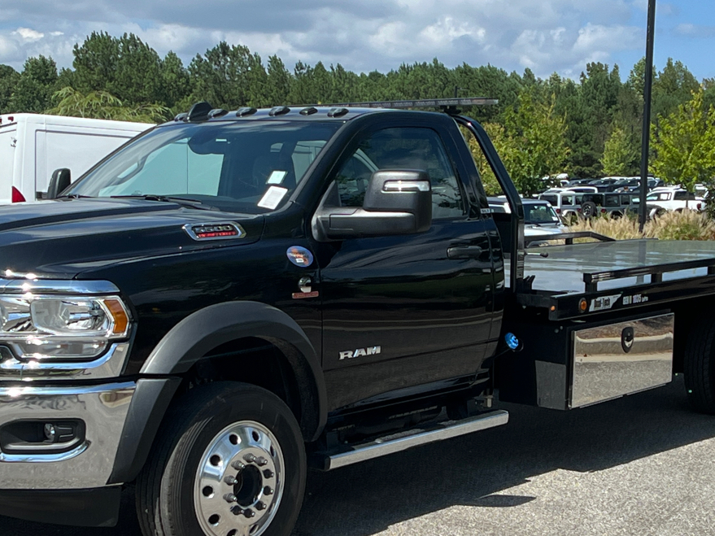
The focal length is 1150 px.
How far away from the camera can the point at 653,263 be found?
7694 millimetres

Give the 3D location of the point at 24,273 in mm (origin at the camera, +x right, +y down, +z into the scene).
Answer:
(-1234, 21, 4230)

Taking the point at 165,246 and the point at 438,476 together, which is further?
the point at 438,476

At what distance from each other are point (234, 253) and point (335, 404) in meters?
0.98

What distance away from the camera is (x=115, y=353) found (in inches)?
169

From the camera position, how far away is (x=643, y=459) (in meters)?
7.06

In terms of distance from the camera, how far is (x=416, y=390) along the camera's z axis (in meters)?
5.84

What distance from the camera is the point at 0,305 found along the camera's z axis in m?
4.22

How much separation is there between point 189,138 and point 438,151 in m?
1.34

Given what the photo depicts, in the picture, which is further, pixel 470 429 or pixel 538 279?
pixel 538 279

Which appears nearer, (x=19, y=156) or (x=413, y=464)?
(x=413, y=464)

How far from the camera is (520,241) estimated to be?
21.3 feet

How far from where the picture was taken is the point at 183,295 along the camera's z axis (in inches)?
178

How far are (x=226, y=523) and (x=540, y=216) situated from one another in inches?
762

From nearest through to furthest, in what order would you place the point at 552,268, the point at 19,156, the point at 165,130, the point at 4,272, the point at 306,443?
1. the point at 4,272
2. the point at 306,443
3. the point at 165,130
4. the point at 552,268
5. the point at 19,156

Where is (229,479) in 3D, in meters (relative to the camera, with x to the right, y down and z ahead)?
(-0.52, 0.86, 4.60)

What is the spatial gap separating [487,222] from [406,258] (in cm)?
77

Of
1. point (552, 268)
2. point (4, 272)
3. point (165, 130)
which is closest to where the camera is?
point (4, 272)

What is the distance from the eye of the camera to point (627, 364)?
7.01 metres

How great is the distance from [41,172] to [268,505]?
1137 cm

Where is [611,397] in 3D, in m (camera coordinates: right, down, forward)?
(1.52, 0.78, 6.91)

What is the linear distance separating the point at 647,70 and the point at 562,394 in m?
16.9

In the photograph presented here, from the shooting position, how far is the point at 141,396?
430 centimetres
